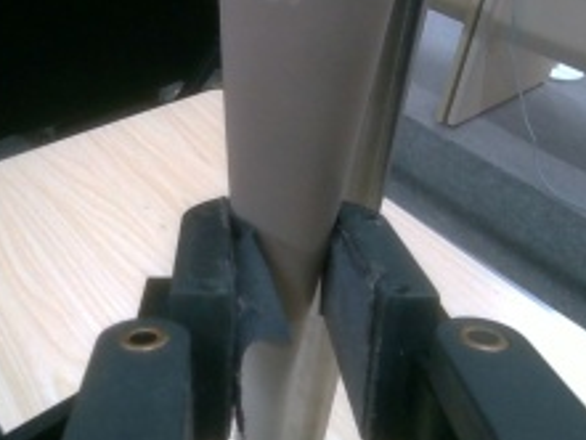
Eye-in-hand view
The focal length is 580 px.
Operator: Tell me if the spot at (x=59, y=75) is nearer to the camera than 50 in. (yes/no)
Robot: yes
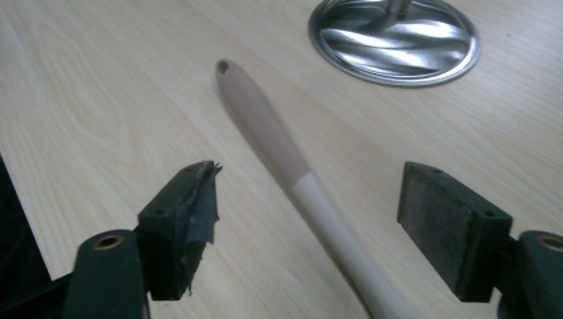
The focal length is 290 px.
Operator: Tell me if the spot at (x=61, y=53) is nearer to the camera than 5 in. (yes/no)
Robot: no
